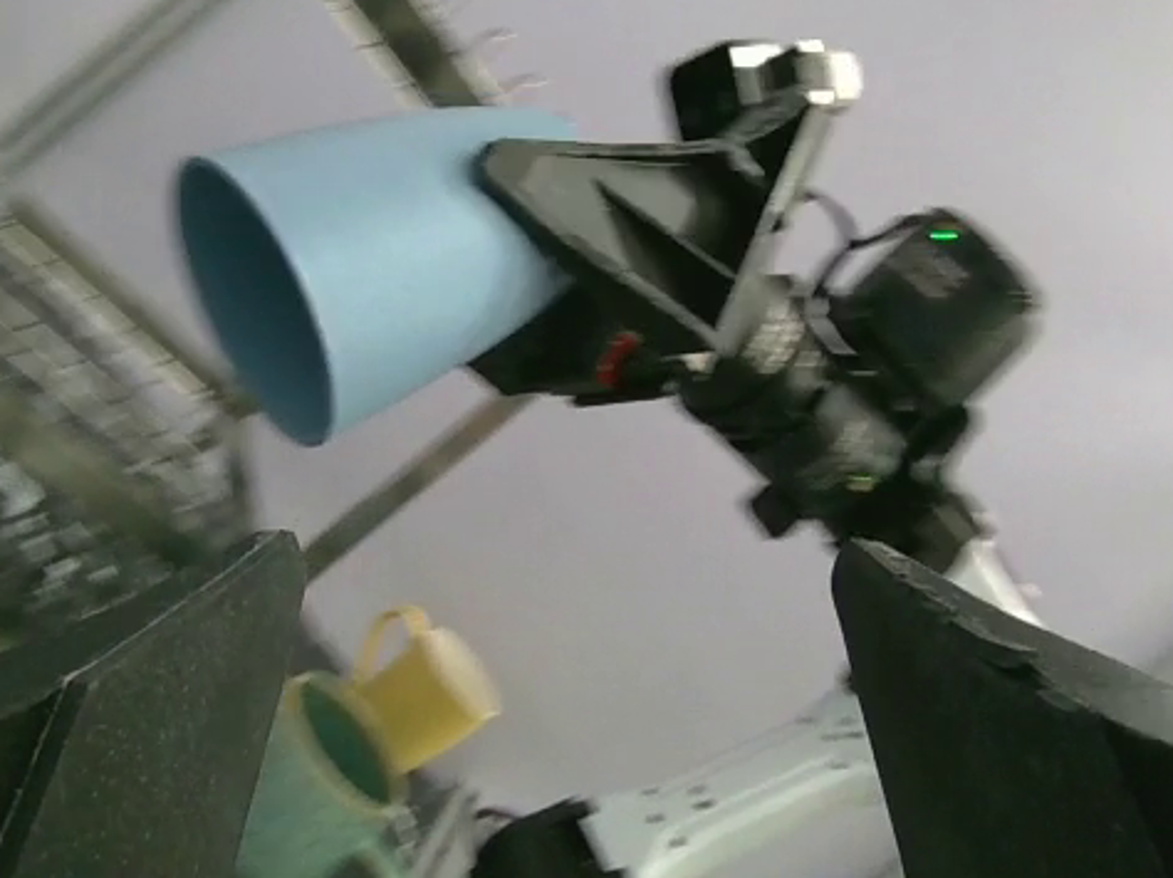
Suppose the teal mug at (332, 792) moved straight down the image without any sideways drift. Would it end up in the right half of the frame? -> no
Moving straight at a fixed speed, which of the teal mug at (332, 792) or the blue cup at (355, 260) would take the camera more seconds to touch? -> the teal mug
Which vertical line of a 3x3 composition grid lies farther from the teal mug at (332, 792): left or right? -> right
In normalised coordinates running from -1 at the left edge to +1 at the right edge, is the blue cup's horizontal coordinate positive or negative? -> negative
If this photo were flipped top to bottom, which half would the blue cup appear in, left or right? -> left
